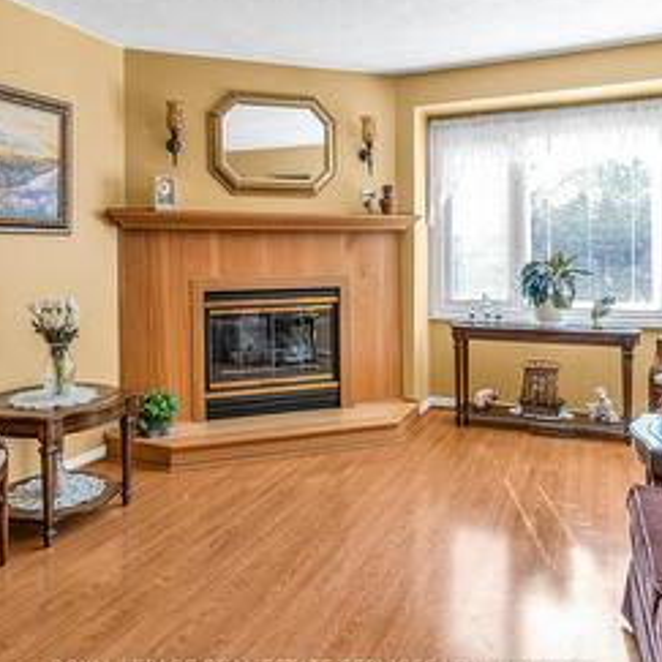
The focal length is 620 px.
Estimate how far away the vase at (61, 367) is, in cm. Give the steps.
Edges: (59, 342), (59, 398)
True span ≈ 25.7 cm
Span in pixels = 398 - 342 = 56 px
Distance from the camera = focal length * true span / span in pixels = 620 * 25.7 / 56 = 284.5 cm
